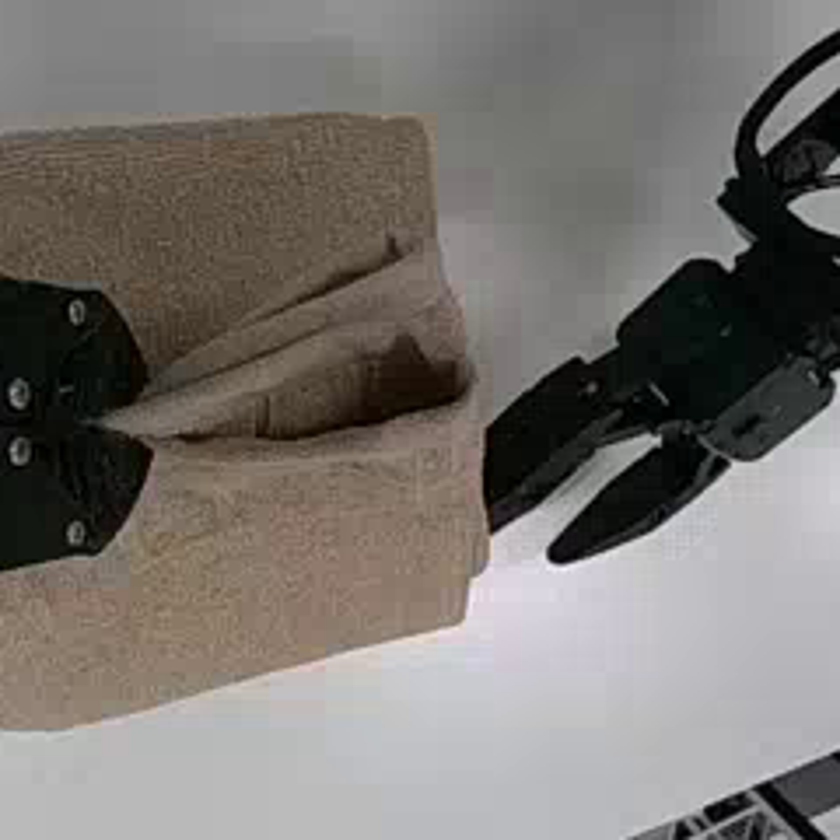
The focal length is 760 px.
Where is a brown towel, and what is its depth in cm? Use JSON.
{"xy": [250, 225], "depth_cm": 27.2}
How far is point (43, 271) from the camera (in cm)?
25.2
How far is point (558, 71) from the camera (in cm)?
31.1
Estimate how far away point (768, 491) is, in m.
0.472
